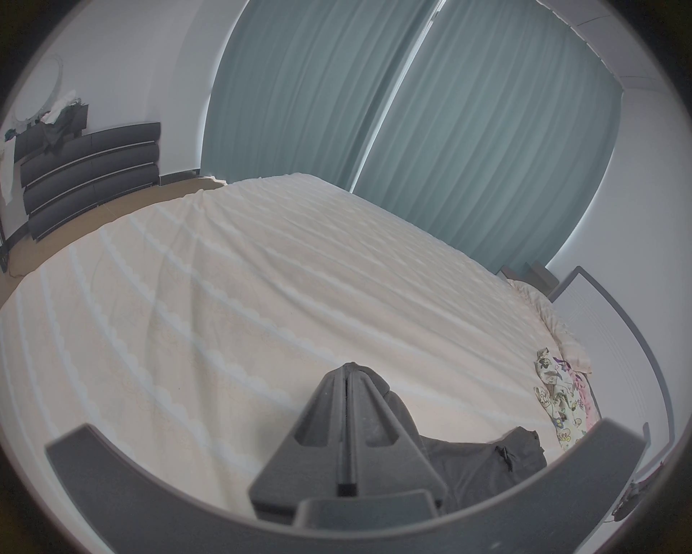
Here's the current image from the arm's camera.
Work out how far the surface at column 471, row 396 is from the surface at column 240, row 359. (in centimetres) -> I'd say 37.0 cm.
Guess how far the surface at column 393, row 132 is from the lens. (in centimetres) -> I'd say 102.5 cm.
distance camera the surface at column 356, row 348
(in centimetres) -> I'd say 26.3 cm.
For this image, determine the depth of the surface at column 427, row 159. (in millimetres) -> I'd say 1064 mm.
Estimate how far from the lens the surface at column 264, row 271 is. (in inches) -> Looks like 12.2 in.
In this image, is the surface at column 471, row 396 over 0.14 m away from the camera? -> Yep
